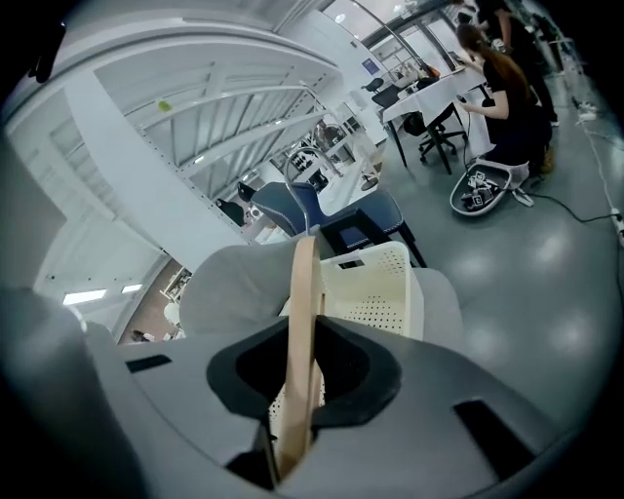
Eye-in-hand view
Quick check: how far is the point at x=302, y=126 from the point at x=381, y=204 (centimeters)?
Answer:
136.1 centimeters
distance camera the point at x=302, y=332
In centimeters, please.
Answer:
7.8 centimeters
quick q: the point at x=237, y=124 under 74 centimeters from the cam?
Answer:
no
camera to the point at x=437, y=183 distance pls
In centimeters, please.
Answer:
99.2 centimeters
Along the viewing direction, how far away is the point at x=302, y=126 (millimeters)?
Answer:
1325 millimeters
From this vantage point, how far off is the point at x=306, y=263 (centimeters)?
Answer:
9.5 centimeters
